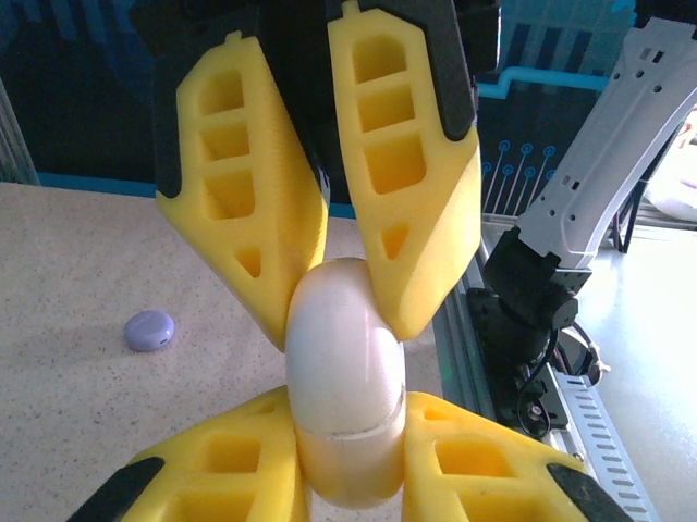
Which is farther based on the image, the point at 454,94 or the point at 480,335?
the point at 480,335

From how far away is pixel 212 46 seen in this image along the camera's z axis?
0.094 m

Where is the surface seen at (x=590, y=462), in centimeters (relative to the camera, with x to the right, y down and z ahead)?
(22.3, 18.7, 38.7)

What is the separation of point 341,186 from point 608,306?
1.439 ft

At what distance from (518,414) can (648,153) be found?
25.8cm

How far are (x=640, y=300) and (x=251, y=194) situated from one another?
66.6 cm

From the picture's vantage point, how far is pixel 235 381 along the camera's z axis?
424 millimetres

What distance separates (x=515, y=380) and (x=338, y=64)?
1.412 ft

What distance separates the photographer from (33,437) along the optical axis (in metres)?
0.360

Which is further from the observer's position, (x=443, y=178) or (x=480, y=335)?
(x=480, y=335)

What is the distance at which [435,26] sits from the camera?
8.2 centimetres

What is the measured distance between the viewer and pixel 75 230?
60.0 centimetres

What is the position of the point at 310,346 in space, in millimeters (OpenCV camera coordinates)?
(-6, 15, 73)

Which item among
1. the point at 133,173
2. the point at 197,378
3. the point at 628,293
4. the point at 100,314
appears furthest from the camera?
the point at 133,173

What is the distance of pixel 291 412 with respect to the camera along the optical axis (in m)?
0.078

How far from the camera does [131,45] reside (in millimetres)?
610

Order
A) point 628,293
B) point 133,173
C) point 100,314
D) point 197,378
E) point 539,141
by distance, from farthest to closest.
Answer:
1. point 133,173
2. point 539,141
3. point 628,293
4. point 100,314
5. point 197,378

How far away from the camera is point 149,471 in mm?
64

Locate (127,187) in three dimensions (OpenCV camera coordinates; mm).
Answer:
(-384, -127, 734)

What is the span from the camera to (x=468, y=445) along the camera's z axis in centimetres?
7.3

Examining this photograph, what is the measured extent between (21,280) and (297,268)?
1.878 ft

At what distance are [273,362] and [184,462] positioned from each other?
15.44 inches

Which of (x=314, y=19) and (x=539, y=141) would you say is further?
(x=539, y=141)
